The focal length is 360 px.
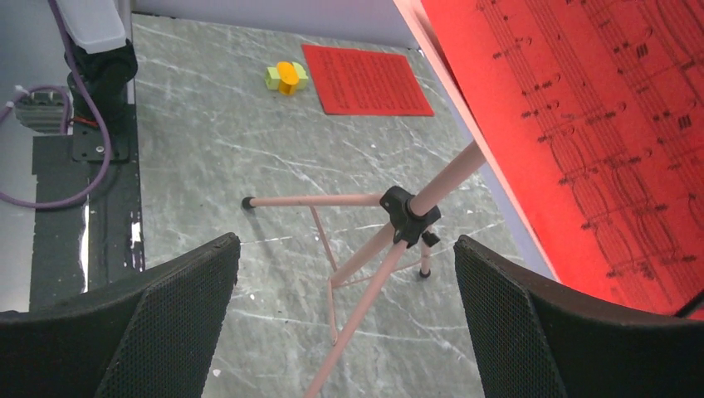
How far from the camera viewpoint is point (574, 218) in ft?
0.496

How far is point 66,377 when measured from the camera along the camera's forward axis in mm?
64

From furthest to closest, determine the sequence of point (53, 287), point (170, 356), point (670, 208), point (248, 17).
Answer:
1. point (248, 17)
2. point (53, 287)
3. point (670, 208)
4. point (170, 356)

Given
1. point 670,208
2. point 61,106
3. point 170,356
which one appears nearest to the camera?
point 170,356

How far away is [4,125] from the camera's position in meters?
0.505

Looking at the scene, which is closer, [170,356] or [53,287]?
[170,356]

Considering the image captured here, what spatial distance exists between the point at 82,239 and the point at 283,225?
27.4 cm

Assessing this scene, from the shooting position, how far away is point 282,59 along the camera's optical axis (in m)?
0.791

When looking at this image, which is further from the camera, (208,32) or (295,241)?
(208,32)

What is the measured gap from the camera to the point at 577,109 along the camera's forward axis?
0.155 m

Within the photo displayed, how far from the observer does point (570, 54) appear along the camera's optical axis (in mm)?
157

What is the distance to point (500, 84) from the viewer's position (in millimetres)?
169

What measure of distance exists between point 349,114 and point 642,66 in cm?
67.0

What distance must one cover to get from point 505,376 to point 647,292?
0.282 ft

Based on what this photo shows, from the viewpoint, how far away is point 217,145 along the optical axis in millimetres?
625

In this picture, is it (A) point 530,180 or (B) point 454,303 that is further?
(B) point 454,303

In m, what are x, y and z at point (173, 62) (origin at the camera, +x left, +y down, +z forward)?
(0.349, -0.255, 0.676)

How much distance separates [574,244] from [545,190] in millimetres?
25

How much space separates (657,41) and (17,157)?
2.241ft

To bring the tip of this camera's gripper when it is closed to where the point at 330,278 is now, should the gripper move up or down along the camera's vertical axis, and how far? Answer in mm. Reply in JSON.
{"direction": "down", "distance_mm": 103}

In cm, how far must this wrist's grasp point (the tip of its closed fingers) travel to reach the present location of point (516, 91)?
10.6

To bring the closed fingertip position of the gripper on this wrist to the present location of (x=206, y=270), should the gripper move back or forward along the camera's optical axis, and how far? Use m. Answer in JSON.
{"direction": "back", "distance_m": 0.031}

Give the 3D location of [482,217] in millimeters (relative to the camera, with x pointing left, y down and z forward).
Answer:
(-273, 45, 790)

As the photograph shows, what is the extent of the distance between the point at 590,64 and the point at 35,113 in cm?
69.1

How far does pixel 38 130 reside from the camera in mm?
518

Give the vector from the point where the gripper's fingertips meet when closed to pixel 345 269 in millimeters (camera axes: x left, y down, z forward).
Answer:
(12, 81, 347)

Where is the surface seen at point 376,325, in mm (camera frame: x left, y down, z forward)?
(-29, 206, 577)
